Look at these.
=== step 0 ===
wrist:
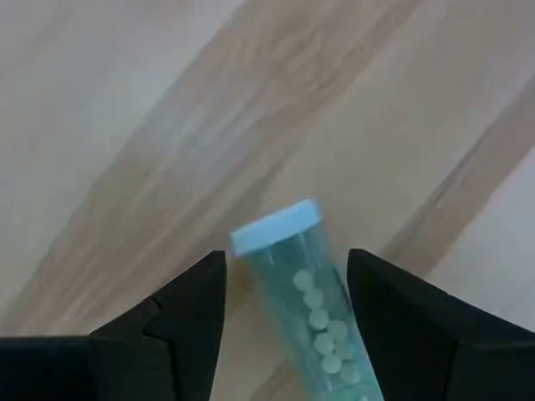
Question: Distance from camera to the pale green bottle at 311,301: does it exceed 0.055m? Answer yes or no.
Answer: Yes.

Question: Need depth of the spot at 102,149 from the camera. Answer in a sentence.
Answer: The range from the camera to the spot at 102,149 is 0.122m.

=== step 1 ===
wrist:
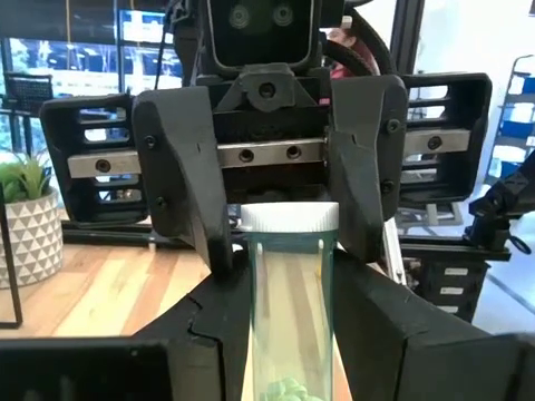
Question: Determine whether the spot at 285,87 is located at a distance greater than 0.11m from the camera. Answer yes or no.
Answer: Yes.

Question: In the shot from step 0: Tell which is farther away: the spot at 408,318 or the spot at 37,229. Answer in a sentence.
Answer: Of the two, the spot at 408,318 and the spot at 37,229, the farther is the spot at 37,229.

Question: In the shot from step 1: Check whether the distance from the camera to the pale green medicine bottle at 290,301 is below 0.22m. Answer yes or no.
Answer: Yes.

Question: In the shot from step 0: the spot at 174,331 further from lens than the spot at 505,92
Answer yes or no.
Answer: No.

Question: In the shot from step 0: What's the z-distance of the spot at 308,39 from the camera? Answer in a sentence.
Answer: The spot at 308,39 sits 0.126m from the camera.

